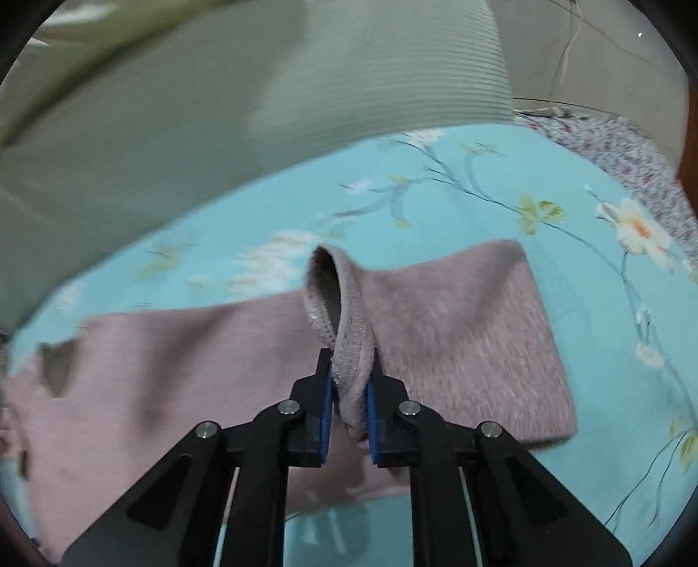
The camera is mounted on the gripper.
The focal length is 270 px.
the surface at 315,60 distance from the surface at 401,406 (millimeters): 408
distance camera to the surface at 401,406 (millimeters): 78
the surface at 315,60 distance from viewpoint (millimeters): 273
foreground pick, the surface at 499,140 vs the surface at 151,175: surface at 151,175
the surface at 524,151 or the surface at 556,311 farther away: surface at 524,151
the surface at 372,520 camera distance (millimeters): 120
